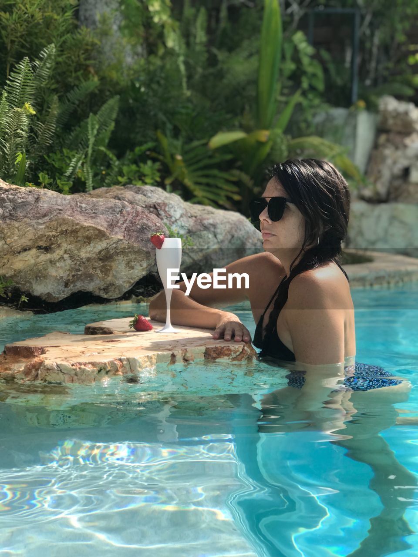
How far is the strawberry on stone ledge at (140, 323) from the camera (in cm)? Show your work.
Edges: (128, 325), (152, 325)
Actual size ≈ 12.8 cm
Size in pixels = 152 - 128 = 24 px
Focal length ≈ 650 px
Depth = focal length * actual size / size in pixels = 650 * 12.8 / 24 = 346.7 cm
